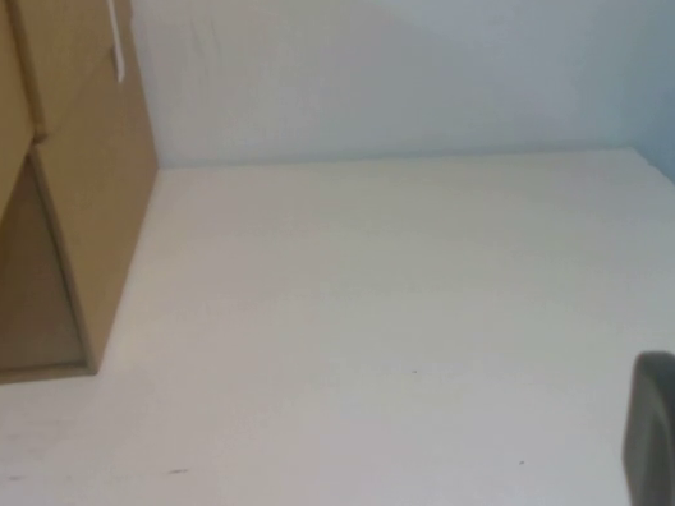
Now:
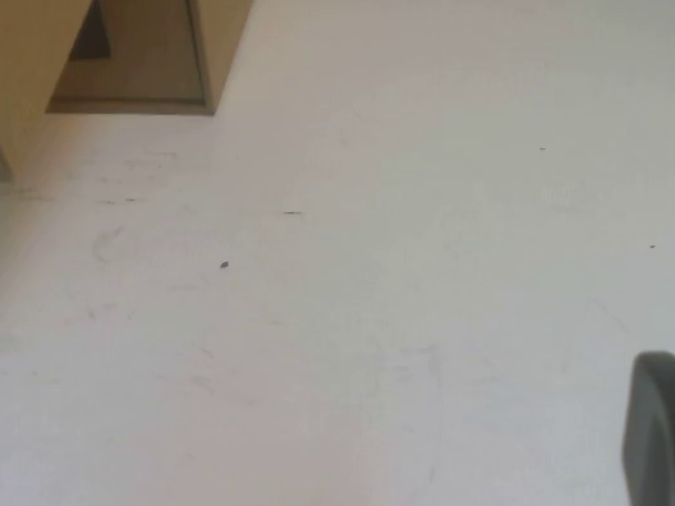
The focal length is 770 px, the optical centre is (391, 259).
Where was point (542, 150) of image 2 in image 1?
[411, 372]
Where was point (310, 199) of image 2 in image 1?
[194, 453]
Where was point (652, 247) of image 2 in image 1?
[517, 459]
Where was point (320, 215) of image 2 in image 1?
[205, 468]
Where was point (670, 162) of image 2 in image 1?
[524, 371]
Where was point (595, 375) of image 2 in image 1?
out of view
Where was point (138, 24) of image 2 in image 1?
[18, 301]
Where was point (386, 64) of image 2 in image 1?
[263, 301]
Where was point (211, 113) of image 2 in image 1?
[94, 372]
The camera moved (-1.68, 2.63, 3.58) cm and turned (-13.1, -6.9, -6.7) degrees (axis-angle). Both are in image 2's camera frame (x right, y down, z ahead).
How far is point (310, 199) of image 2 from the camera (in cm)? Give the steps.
Match in image 1: (194, 453)
Lens distortion: small
With the camera's turn undone = (194, 453) rotated by (13.1, 6.9, 6.7) degrees = (284, 253)
Shift in y = 253 − 199 = 54 px
Pixels from centre = 253 − 259 = -6 px
Depth = (focal length × move down − pixels from centre × move ahead) / shift = (770 × 2.63 − (-6) × 3.58) / 54 = (2025.1 − (-21.48)) / 54 = 2046.58 / 54 = 37.9 cm
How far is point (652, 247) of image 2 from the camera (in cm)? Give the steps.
Match in image 1: (517, 459)
Lens distortion: small
With the camera's turn undone = (517, 459) rotated by (13.1, 6.9, 6.7) degrees = (595, 300)
Shift in x = 595 − 652 = -57 px
Pixels from centre = 595 − 391 = 204 px
Depth = (focal length × move right − pixels from centre × move ahead) / shift = (770 × (-1.68) − 204 × 3.58) / (-57) = (-1293.6 − 730.32) / (-57) = -2023.92 / (-57) = 35.5 cm
